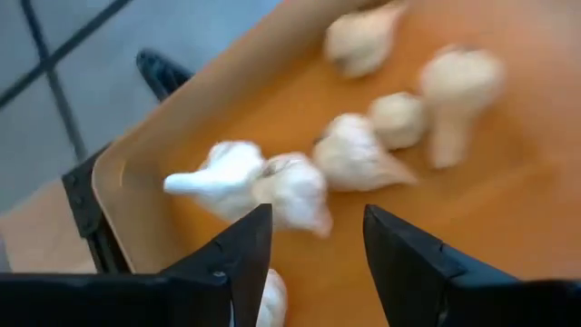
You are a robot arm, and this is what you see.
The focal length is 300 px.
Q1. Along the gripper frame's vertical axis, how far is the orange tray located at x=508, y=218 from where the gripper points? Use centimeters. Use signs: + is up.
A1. -3.3

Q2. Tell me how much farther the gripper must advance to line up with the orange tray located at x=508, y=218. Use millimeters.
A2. 57

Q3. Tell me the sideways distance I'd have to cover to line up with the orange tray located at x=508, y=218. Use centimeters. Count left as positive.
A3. -11.8

